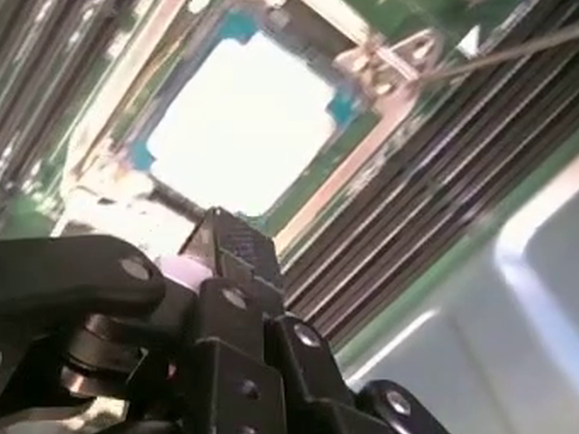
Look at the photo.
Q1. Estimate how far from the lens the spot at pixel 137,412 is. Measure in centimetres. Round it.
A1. 11 centimetres

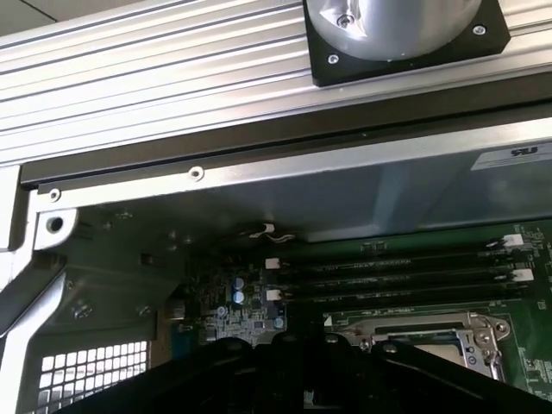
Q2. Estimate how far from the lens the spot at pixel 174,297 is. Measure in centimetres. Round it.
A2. 23 centimetres

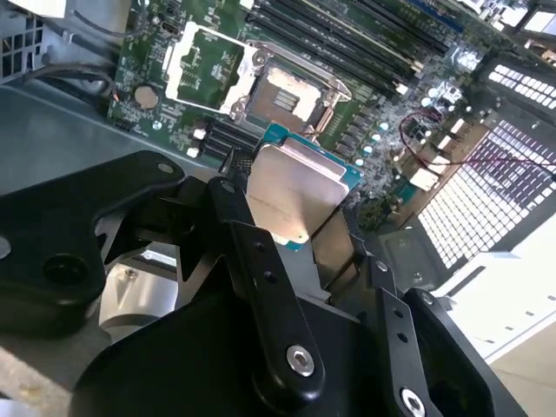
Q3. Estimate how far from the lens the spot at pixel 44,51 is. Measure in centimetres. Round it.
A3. 30 centimetres

